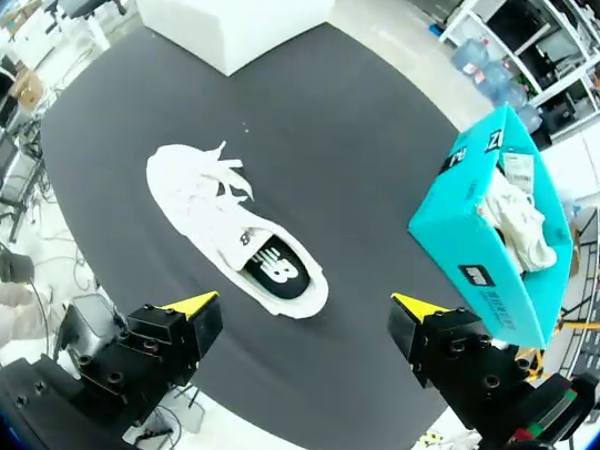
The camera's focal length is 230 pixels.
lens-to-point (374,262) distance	0.339 m
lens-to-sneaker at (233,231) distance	0.230 m
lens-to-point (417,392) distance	0.321 m
